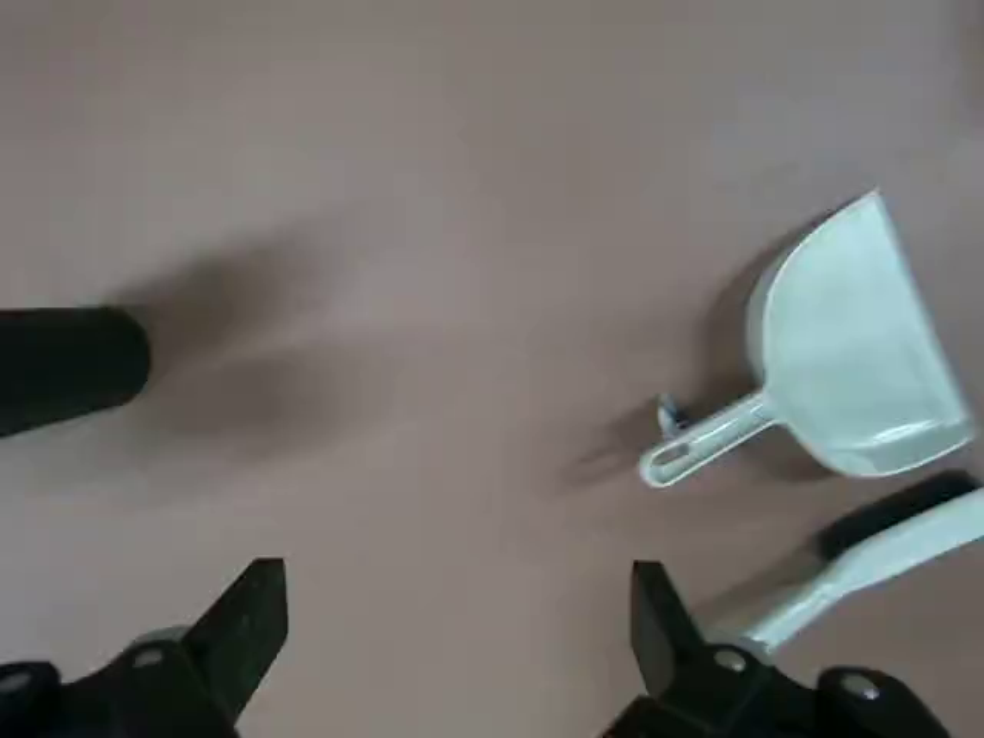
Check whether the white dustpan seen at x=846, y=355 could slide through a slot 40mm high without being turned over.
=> Nope
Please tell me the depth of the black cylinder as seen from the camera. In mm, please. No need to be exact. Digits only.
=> 439
